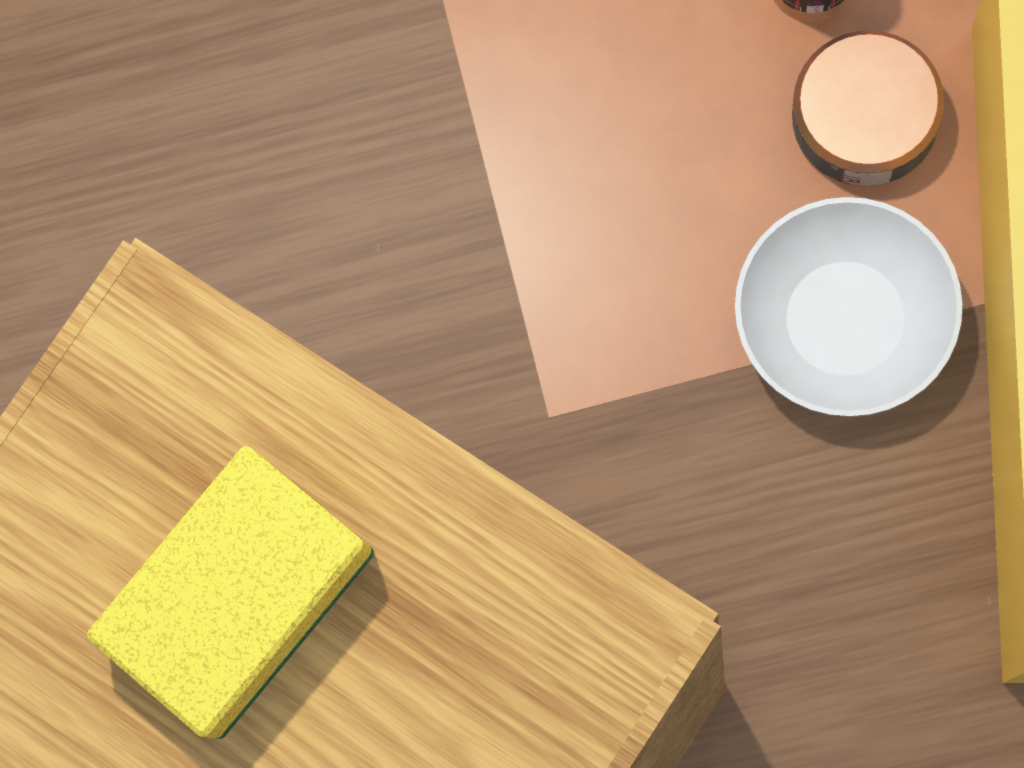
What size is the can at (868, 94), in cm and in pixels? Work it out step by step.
Actual size ≈ 8.8 cm
Opposite edges: (868, 30), (868, 185)
Size in pixels = 185 - 30 = 155 px
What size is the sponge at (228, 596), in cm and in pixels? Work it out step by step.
Actual size ≈ 9.3 cm
Opposite edges: (149, 692), (311, 497)
Size in pixels = √((311 - 149)² + (692 - 497)²) = 254 px
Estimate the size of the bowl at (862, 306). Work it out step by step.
Actual size ≈ 12.5 cm
Opposite edges: (735, 306), (961, 306)
Size in pixels = 961 - 735 = 226 px
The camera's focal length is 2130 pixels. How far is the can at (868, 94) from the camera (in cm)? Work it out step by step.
Depth = focal length × actual size / size in pixels = 2130 × 8.8 / 155 = 120.9 cm
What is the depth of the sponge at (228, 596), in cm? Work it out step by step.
Depth = focal length × actual size / size in pixels = 2130 × 9.3 / 254 = 78.0 cm
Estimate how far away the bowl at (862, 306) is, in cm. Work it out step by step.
Depth = focal length × actual size / size in pixels = 2130 × 12.5 / 226 = 117.8 cm
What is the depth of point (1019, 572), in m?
1.096
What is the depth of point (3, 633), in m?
0.826
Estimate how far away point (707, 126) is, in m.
1.254
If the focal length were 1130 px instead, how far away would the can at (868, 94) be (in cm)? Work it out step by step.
Depth = focal length × actual size / size in pixels = 1130 × 8.8 / 155 = 64.2 cm
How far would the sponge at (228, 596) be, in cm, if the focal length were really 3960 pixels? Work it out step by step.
Depth = focal length × actual size / size in pixels = 3960 × 9.3 / 254 = 145.0 cm
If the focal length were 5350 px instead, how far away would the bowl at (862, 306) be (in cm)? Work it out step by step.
Depth = focal length × actual size / size in pixels = 5350 × 12.5 / 226 = 295.9 cm
